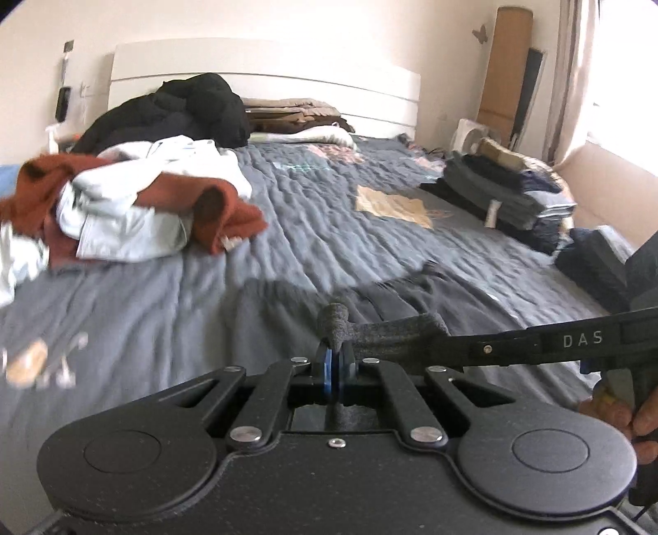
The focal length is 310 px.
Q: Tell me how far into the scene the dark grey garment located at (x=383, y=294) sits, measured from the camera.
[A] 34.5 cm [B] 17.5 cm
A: A
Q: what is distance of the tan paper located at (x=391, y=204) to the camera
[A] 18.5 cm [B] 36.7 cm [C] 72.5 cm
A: C
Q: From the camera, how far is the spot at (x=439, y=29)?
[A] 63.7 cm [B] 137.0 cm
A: B
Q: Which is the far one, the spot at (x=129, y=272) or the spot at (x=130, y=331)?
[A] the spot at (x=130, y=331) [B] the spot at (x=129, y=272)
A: B
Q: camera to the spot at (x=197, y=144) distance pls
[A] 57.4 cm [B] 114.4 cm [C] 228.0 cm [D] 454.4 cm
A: A
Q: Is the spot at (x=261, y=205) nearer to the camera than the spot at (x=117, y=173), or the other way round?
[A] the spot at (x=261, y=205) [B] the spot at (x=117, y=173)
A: B
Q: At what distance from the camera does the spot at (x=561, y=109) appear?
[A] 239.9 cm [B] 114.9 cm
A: B
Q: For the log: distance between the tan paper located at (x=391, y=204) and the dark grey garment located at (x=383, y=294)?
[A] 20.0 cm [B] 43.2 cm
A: B
